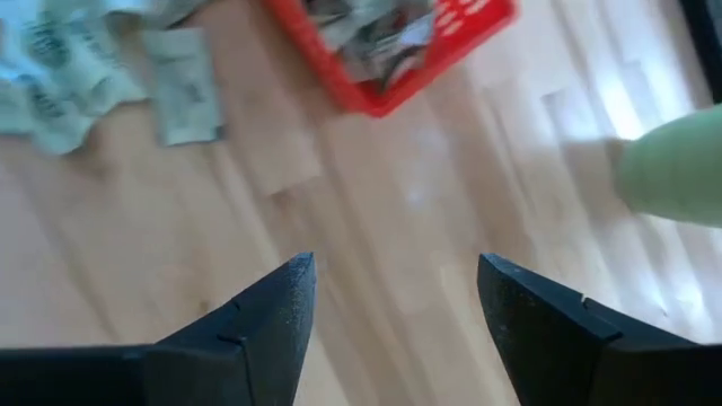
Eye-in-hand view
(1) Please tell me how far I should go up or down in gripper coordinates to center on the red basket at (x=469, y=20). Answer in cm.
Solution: Go 8.3 cm up.
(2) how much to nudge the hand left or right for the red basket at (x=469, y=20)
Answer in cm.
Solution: It comes to 5.3 cm right.
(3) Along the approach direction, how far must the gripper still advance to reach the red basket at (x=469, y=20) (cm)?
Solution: 15.4 cm along the approach axis.
